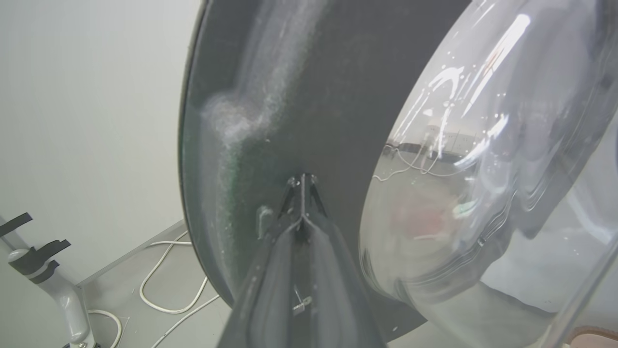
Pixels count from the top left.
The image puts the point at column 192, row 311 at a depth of 634 millimeters.
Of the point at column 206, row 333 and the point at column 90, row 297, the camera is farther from the point at column 90, row 297.
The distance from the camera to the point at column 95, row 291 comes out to 732 millimeters.
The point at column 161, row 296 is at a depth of 687 millimeters.
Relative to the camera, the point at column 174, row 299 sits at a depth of 672 millimeters.
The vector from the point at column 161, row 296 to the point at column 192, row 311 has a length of 128 millimeters.
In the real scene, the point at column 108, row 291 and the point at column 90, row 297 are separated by 55 millimeters, point to point.
